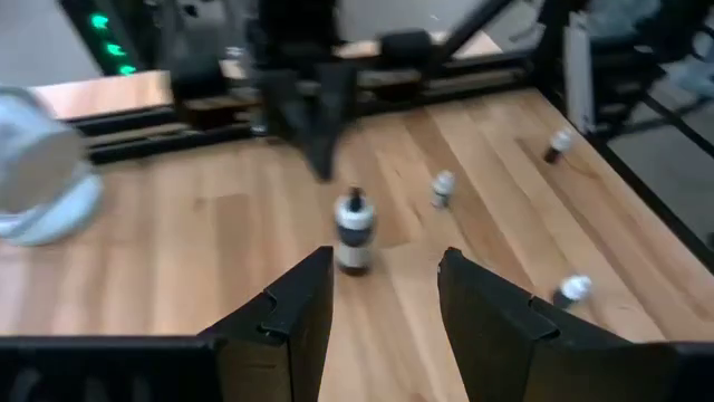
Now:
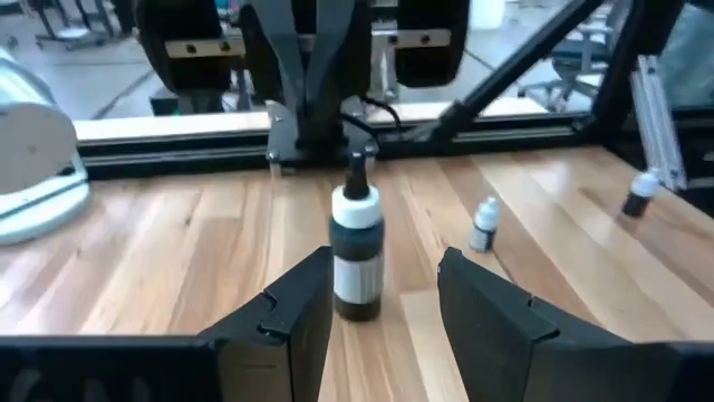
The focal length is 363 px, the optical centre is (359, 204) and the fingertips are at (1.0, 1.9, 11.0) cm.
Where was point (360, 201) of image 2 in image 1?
[361, 211]
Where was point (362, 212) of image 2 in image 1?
[361, 220]
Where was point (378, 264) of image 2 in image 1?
[369, 239]
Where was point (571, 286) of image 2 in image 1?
[504, 235]
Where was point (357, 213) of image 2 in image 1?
[357, 221]
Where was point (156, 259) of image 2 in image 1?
[186, 241]
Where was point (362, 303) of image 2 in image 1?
[358, 266]
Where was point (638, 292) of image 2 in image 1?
[549, 236]
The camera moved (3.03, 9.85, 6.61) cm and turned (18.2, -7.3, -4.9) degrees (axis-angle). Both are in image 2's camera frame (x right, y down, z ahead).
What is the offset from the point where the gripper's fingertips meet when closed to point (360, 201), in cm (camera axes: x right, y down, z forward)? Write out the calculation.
Same point in image 1: (361, 211)
Lens distortion: small
Without the rotation = (361, 211) rotated by (-18.2, 7.3, 4.9) degrees = (404, 334)
Disparity in y = 334 - 201 = 133 px
Pixels from centre = 334 - 204 = 130 px
Depth = (focal length * move down - pixels from centre * move ahead) / disparity = (363 * 9.85 - 130 * 6.61) / 133 = (3575.55 - 859.3) / 133 = 2716.25 / 133 = 20.4 cm
Right of the camera = (x - centre x) * depth / focal length = (360 - 359) * 20.4 / 363 = 0.1 cm
Down from the camera = (y - centre y) * depth / focal length = (201 - 204) * 20.4 / 363 = -0.2 cm
From the fingertips = (right, down, depth) - fingertips = (0.1, -0.2, 20.4) - (1.0, 1.9, 11.0) = (-0.9, -2.1, 9.4) cm
If I closed now, would that point be between the fingertips? no
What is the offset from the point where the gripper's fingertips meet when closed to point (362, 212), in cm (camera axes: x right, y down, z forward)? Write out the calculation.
Same point in image 1: (361, 220)
Lens distortion: small
Without the rotation = (361, 220) rotated by (-18.2, 7.3, 4.9) degrees = (403, 344)
Disparity in y = 344 - 212 = 132 px
Pixels from centre = 344 - 204 = 140 px
Depth = (focal length * move down - pixels from centre * move ahead) / disparity = (363 * 9.85 - 140 * 6.61) / 132 = (3575.55 - 925.4) / 132 = 2650.15 / 132 = 20.1 cm
Right of the camera = (x - centre x) * depth / focal length = (362 - 359) * 20.1 / 363 = 0.2 cm
Down from the camera = (y - centre y) * depth / focal length = (212 - 204) * 20.1 / 363 = 0.4 cm
From the fingertips = (right, down, depth) - fingertips = (0.2, 0.4, 20.1) - (1.0, 1.9, 11.0) = (-0.8, -1.5, 9.1) cm
If I closed now, would that point be between the fingertips? no
